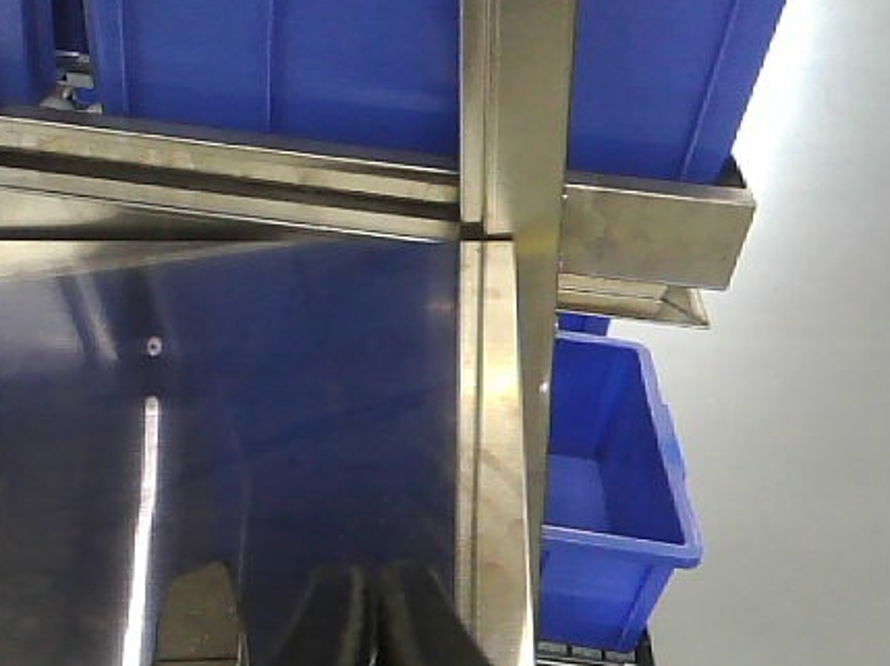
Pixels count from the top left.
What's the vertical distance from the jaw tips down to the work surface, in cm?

Around 22 centimeters.

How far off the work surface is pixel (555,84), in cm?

Around 10 centimeters.

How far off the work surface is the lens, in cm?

Around 32 centimeters.

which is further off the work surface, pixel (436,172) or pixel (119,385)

Pixel (436,172).

